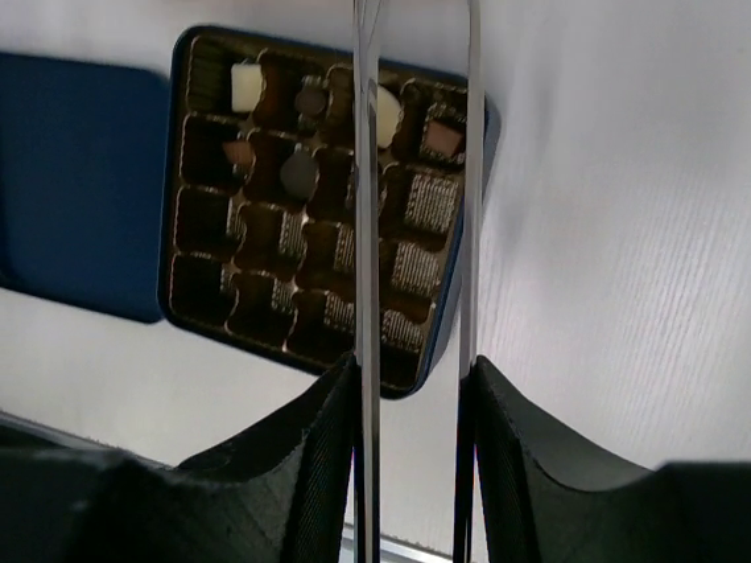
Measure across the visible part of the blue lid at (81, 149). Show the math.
Actual size: about 18.7 cm
Endpoints: (75, 304), (85, 64)
Size in pixels = sqrt((85 - 75)^2 + (304 - 64)^2) = 240 px
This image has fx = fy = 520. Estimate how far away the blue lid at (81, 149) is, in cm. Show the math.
Depth = focal length * actual size / size in pixels = 520 * 18.7 / 240 = 40.5 cm
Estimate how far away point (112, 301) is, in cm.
41.4
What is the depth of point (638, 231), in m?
0.30
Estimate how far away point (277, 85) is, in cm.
30.3
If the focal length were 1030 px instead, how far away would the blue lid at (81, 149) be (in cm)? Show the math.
Depth = focal length * actual size / size in pixels = 1030 * 18.7 / 240 = 80.3 cm
